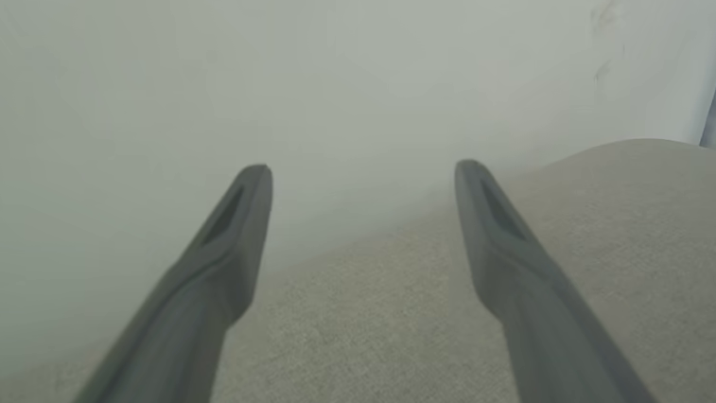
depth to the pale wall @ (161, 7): 348 mm.
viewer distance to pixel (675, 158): 472 mm.
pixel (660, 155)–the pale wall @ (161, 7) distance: 509 mm.
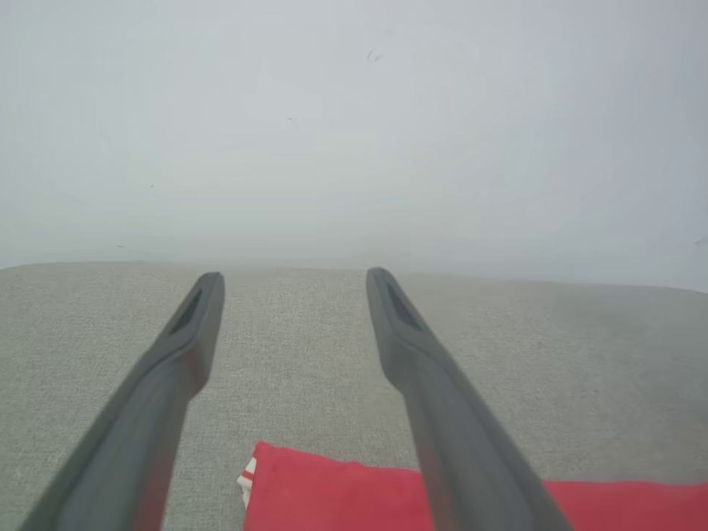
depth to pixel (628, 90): 579 mm.
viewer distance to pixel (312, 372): 312 mm.
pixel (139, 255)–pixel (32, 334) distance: 318 mm.
